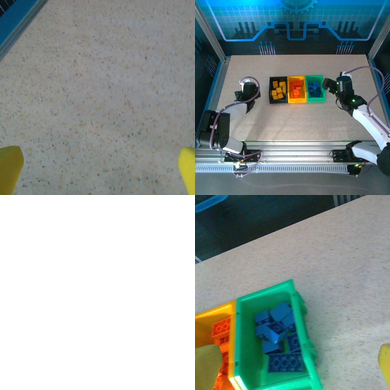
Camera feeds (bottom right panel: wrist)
I need to know which is nearer the camera, the green bin @ (245, 349) or the spot at (308, 212).
Answer: the green bin @ (245, 349)
Determine whether the spot at (231, 247) is located at a distance greater than 1 meter from the camera.
Answer: no
Which of these is closer to the viewer: the spot at (197, 264) or the spot at (231, 282)?
Answer: the spot at (231, 282)
